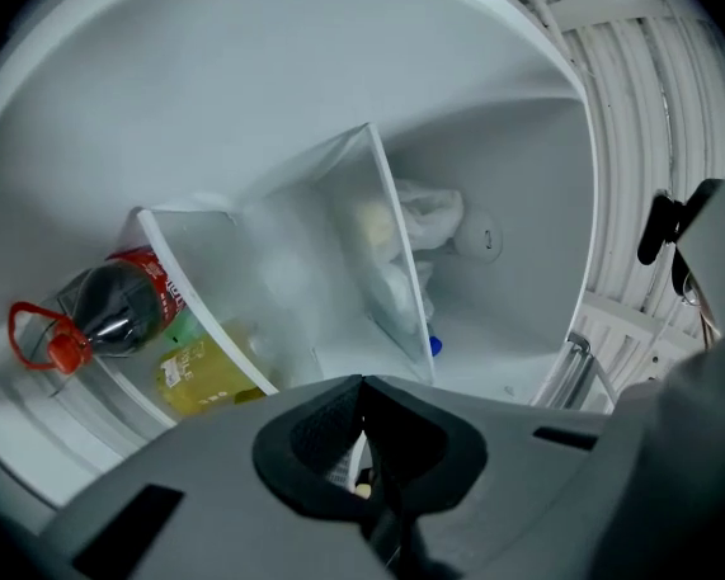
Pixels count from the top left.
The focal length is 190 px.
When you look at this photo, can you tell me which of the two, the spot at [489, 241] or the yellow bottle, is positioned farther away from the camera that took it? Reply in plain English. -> When the spot at [489, 241] and the yellow bottle are compared by camera distance, the farther is the spot at [489, 241].
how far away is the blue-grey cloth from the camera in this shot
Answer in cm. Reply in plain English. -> I can't spot any blue-grey cloth.
